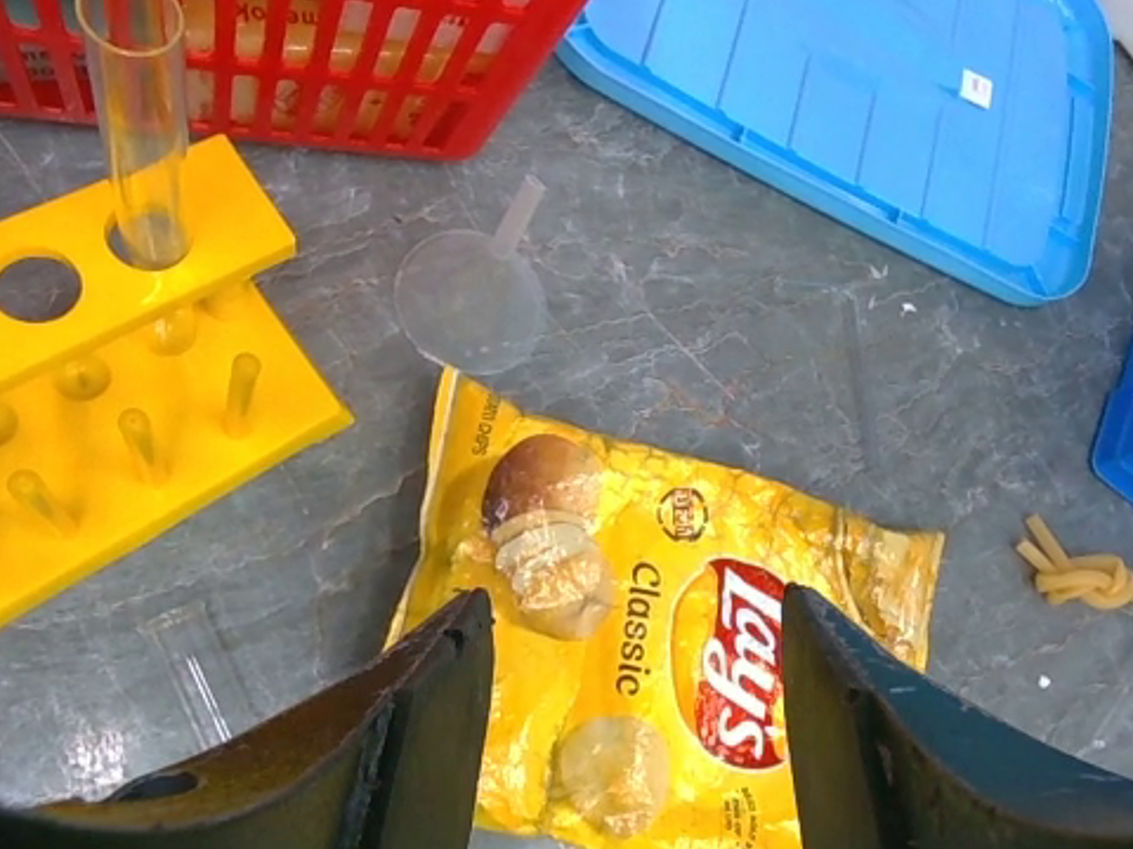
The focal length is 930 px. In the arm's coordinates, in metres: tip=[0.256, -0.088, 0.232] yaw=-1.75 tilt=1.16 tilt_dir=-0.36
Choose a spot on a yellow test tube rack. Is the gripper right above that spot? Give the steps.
Yellow test tube rack: pixel (69, 437)
Where the gripper would land: (419, 687)
Error right in the picture ≈ -0.123 m
Error up in the picture ≈ 0.079 m
Picture right, in the arm's axes = (cos(yaw), sin(yaw)) = (cos(-1.75), sin(-1.75)) = (-0.178, -0.984)
Picture up, in the arm's axes = (-sin(yaw), cos(yaw)) = (0.984, -0.178)
Move = error right × picture right + error up × picture up = -0.123 × (-0.178, -0.984) + 0.079 × (0.984, -0.178) = (0.100, 0.107) m
New position = tip + move = (0.256, -0.088) + (0.100, 0.107) = (0.356, 0.019) m
Length of the move = √(0.100² + 0.107²) = 0.146 m
Lined up (within 0.02 m)? 0.146 ≥ 0.02, so no
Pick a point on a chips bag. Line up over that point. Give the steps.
Chips bag: pixel (636, 562)
Where the gripper would land: (419, 687)
Error right in the picture ≈ 0.080 m
Error up in the picture ≈ 0.050 m
Picture right, in the arm's axes = (cos(yaw), sin(yaw)) = (cos(-1.75), sin(-1.75)) = (-0.178, -0.984)
Picture up, in the arm's axes = (-sin(yaw), cos(yaw)) = (0.984, -0.178)
Move = error right × picture right + error up × picture up = 0.080 × (-0.178, -0.984) + 0.050 × (0.984, -0.178) = (0.035, -0.088) m
New position = tip + move = (0.256, -0.088) + (0.035, -0.088) = (0.291, -0.176) m
Length of the move = √(0.035² + (-0.088)²) = 0.095 m
Already lined up (within 0.02 m)? 0.095 ≥ 0.02, so no
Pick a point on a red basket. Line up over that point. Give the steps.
Red basket: pixel (336, 36)
Where the gripper would land: (419, 687)
Error right in the picture ≈ -0.052 m
Error up in the picture ≈ 0.201 m
Picture right, in the arm's axes = (cos(yaw), sin(yaw)) = (cos(-1.75), sin(-1.75)) = (-0.178, -0.984)
Picture up, in the arm's axes = (-sin(yaw), cos(yaw)) = (0.984, -0.178)
Move = error right × picture right + error up × picture up = -0.052 × (-0.178, -0.984) + 0.201 × (0.984, -0.178) = (0.207, 0.015) m
New position = tip + move = (0.256, -0.088) + (0.207, 0.015) = (0.463, -0.073) m
Length of the move = √(0.207² + 0.015²) = 0.208 m
Already lined up (within 0.02 m)? 0.208 ≥ 0.02, so no
